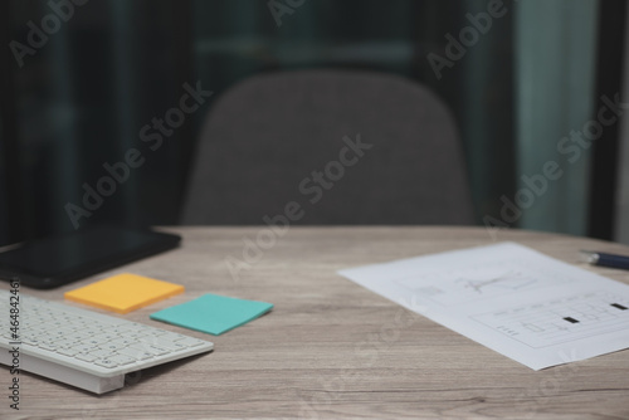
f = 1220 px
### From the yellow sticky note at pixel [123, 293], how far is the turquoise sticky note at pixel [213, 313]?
0.098 m

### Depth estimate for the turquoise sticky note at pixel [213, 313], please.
1.076 m

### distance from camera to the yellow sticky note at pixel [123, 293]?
1.121 m

